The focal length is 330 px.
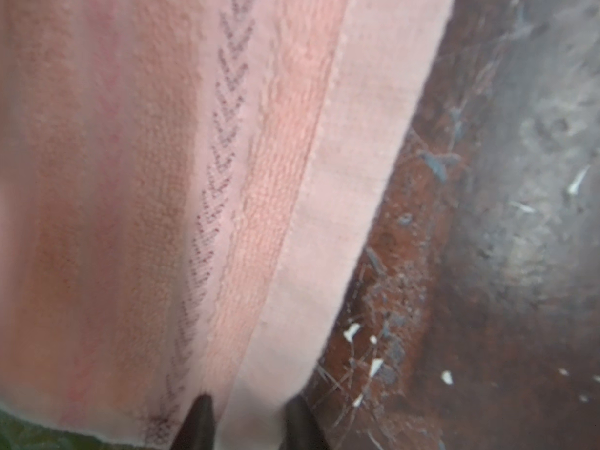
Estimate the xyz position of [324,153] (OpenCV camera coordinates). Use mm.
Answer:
(5, -15, 73)

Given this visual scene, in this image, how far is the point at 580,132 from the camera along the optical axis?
0.07 meters

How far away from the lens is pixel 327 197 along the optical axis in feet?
0.25

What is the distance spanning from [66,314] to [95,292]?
1.4 cm

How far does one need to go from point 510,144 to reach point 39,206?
0.11 meters

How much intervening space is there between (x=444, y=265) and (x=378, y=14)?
0.05m

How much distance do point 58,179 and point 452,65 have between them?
0.310 ft

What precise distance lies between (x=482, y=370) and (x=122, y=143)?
102 millimetres

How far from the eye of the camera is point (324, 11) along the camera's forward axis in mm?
66

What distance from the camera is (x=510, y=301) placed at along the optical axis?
84mm

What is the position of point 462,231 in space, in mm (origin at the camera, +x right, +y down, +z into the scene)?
(35, 1, 80)

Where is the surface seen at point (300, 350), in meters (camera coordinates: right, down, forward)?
(0.000, 0.031, 0.088)

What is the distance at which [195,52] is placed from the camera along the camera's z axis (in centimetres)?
6.7

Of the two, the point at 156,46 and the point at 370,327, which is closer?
the point at 156,46

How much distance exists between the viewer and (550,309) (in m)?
0.08

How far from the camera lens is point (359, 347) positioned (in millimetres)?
90

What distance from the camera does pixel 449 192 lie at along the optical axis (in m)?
0.08

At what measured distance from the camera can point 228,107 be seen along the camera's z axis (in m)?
0.07
